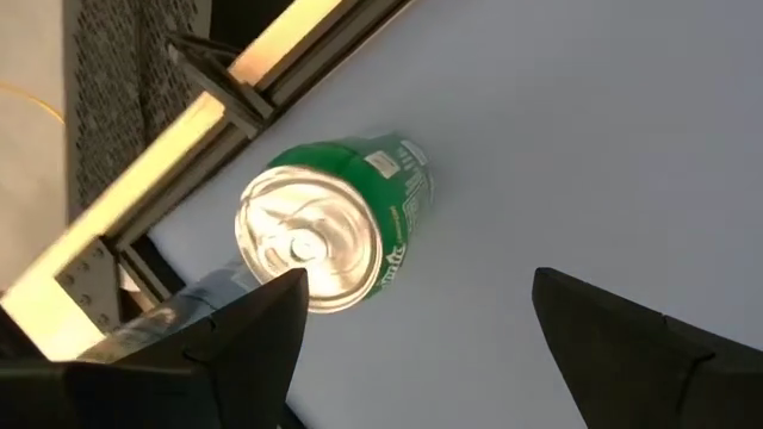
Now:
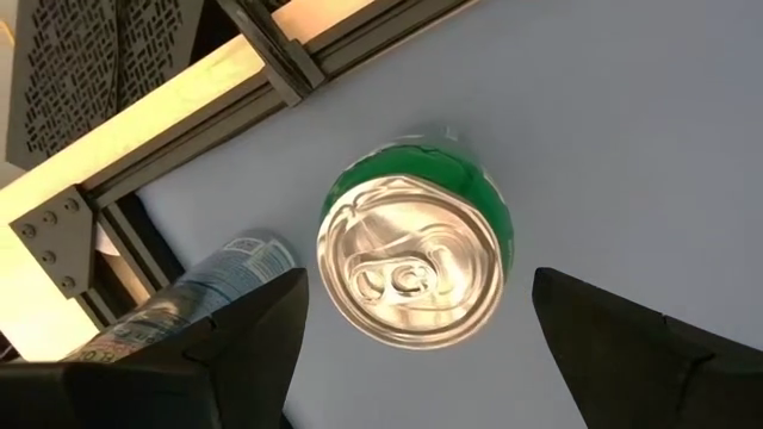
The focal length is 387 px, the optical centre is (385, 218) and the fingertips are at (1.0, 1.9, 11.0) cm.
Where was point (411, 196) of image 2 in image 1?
[295, 179]
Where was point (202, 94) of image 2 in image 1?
[186, 144]
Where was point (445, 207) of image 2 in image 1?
[322, 186]
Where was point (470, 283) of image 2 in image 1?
[357, 247]
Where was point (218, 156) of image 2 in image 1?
[205, 192]
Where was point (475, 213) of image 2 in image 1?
[347, 187]
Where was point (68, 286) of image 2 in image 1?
[104, 323]
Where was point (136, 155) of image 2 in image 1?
[141, 203]
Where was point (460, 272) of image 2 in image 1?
[347, 238]
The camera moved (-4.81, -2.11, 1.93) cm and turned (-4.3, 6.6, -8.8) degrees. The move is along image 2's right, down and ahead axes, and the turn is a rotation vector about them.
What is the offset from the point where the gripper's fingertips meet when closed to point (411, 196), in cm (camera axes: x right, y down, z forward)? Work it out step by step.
Same point in image 1: (295, 179)
Lens distortion: small
Without the rotation = (295, 179) rotated by (4.3, -6.6, 8.8) degrees = (255, 130)
Shift in x = 255 - 411 = -156 px
Pixels from centre = 255 - 385 = -130 px
Depth = (focal length * move right - pixels from centre * move ahead) / shift = (387 * (-4.81) - (-130) * 1.93) / (-156) = (-1861.47 - (-250.9)) / (-156) = -1610.57 / (-156) = 10.3 cm
Right of the camera = (x - centre x) * depth / focal length = (411 - 385) * 10.3 / 387 = 0.7 cm
Down from the camera = (y - centre y) * depth / focal length = (196 - 218) * 10.3 / 387 = -0.6 cm
Offset = (right, down, depth) - fingertips = (0.7, -0.6, 10.3) - (1.0, 1.9, 11.0) = (-0.3, -2.5, -0.7) cm
Would closing now pinch that exact spot? no
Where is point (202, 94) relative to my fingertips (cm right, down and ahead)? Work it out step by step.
Same point in image 1: (186, 144)
Lens distortion: small
Without the rotation = (186, 144) rotated by (4.3, -6.6, 8.8) degrees = (139, 71)
Shift in x = 139 - 202 = -63 px
Pixels from centre = 139 - 385 = -246 px
Depth = (focal length * move right - pixels from centre * move ahead) / shift = (387 * (-4.81) - (-246) * 1.93) / (-63) = (-1861.47 - (-474.78)) / (-63) = -1386.69 / (-63) = 22.0 cm
Right of the camera ≈ -10.5 cm
Down from the camera ≈ -7.1 cm
Offset = (right, down, depth) - fingertips = (-10.5, -7.1, 22.0) - (1.0, 1.9, 11.0) = (-11.5, -9.0, 11.0) cm
Would closing now pinch that exact spot? no
